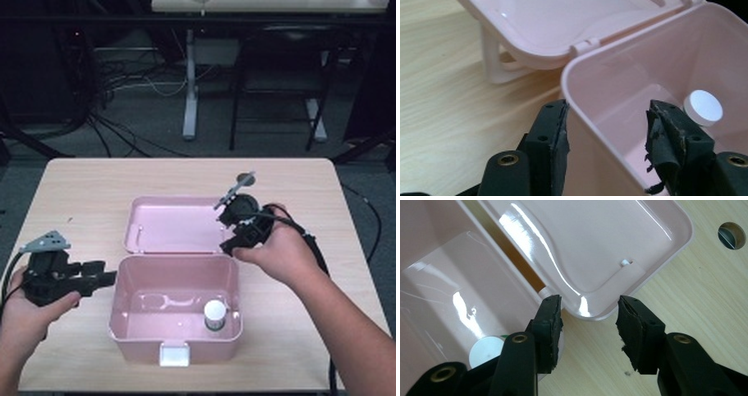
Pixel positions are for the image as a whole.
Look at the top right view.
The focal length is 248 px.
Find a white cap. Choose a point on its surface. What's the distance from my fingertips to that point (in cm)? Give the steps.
Where the fingertips would meet: at (609, 112), depth ≈ 11.2 cm
White cap: at (704, 107), depth ≈ 26.6 cm
Ahead = object depth - fingertip depth = 26.6 - 11.2 = 15.4 cm
Right of the fingertips ≈ 11.6 cm
Down from the fingertips ≈ -0.3 cm
Straight-line distance = √(ahead² + right² + down²) = √(15.4² + 11.6² + (-0.3)²) = 19.3 cm
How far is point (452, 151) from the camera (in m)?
0.224
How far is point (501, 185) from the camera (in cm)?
6.1
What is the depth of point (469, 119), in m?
0.245
